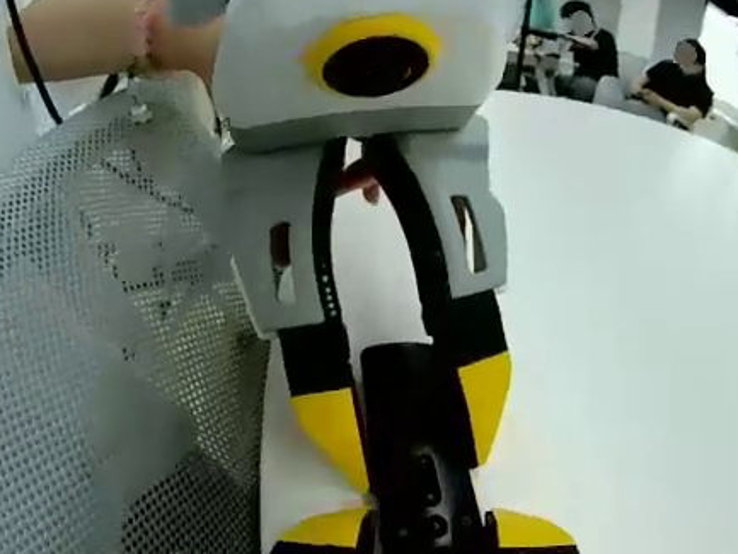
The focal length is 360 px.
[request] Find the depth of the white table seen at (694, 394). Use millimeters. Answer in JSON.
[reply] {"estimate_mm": 138}
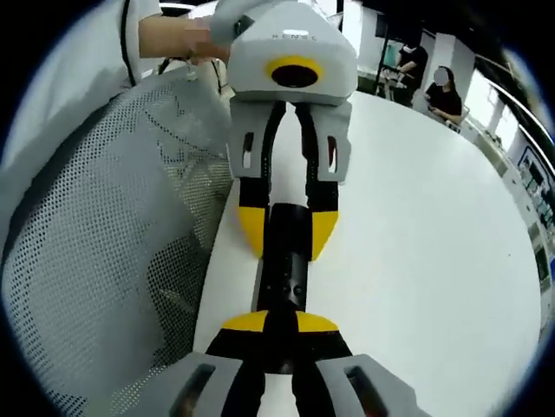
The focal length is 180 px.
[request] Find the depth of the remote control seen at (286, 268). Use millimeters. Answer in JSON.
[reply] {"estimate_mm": 152}
